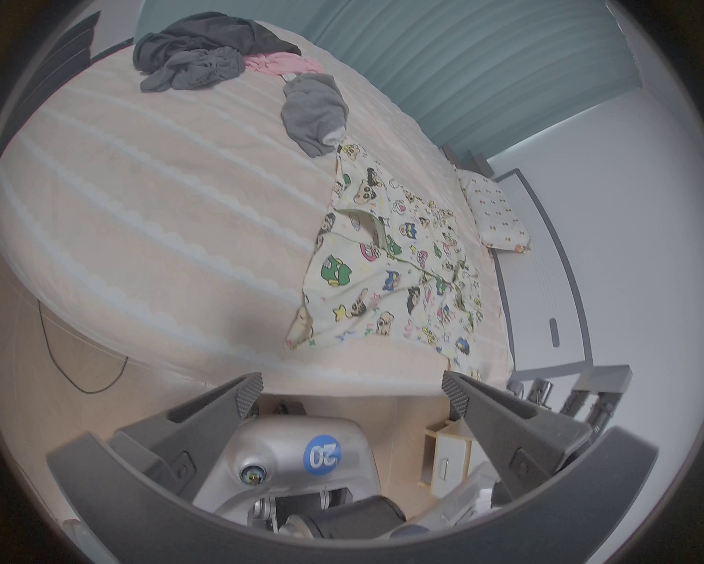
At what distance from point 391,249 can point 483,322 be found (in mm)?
535

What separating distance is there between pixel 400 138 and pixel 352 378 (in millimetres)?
863

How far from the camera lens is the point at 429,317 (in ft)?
1.203

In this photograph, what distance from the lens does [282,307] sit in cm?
20.6

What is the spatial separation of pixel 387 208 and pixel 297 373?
1.130 ft

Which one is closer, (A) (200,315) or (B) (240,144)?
(A) (200,315)

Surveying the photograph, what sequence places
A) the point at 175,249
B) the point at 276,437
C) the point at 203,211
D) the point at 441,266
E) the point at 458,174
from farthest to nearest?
the point at 458,174, the point at 441,266, the point at 276,437, the point at 203,211, the point at 175,249

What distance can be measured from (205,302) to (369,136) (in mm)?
591

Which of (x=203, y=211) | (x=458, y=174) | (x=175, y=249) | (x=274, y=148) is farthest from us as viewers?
(x=458, y=174)

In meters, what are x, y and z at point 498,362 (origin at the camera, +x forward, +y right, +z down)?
(0.654, 0.641, 0.350)

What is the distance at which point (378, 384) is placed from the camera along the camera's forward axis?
0.276 m

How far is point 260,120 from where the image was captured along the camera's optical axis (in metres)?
0.261

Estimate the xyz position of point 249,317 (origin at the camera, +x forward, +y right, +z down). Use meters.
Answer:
(0.184, -0.107, 0.038)

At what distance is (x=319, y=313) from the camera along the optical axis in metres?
0.227

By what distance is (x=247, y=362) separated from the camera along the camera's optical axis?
0.578 feet

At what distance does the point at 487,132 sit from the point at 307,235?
1.955 m

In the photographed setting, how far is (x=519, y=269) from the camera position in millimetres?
933

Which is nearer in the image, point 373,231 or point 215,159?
point 215,159

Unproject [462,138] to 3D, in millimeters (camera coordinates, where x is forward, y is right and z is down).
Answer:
(1274, 993, -1268)

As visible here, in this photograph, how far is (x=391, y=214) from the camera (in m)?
0.393

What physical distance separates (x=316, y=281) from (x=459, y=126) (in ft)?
6.118

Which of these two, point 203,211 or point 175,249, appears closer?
point 175,249

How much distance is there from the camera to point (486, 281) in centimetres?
77.8
